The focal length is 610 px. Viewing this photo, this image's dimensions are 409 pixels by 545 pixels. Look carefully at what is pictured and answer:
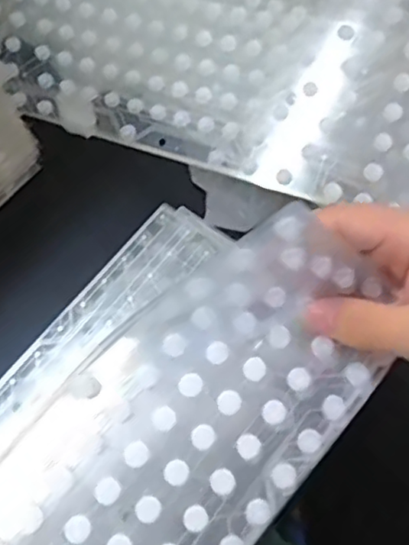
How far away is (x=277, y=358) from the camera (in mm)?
289

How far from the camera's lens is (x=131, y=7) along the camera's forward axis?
420 mm

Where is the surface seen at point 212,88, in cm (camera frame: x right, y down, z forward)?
(0.5, -12.2, 39.5)

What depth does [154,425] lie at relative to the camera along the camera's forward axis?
0.938 ft

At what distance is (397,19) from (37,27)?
26.0 centimetres

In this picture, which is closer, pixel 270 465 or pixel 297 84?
pixel 270 465

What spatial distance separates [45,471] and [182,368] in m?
0.07

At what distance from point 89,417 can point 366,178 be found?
0.21m

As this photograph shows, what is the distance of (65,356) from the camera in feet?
1.18

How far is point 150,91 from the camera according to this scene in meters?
0.41

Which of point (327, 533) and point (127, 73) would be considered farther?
point (327, 533)

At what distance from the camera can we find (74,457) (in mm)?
283

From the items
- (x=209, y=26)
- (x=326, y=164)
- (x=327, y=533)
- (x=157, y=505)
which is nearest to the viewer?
(x=157, y=505)

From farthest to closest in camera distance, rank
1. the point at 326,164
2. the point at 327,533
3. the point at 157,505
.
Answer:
the point at 327,533, the point at 326,164, the point at 157,505

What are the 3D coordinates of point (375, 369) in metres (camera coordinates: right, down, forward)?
(0.083, 0.047, 0.296)

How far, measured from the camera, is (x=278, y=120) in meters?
0.38

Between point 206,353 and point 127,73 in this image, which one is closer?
point 206,353

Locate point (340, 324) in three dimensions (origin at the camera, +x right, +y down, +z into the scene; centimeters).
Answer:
(6.2, 2.4, 27.9)

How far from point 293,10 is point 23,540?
32.8 cm

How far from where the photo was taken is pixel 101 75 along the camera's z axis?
43.0 centimetres

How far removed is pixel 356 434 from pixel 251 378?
0.36m

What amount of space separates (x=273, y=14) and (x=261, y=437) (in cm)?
26.3

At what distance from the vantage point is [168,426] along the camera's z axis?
286 millimetres
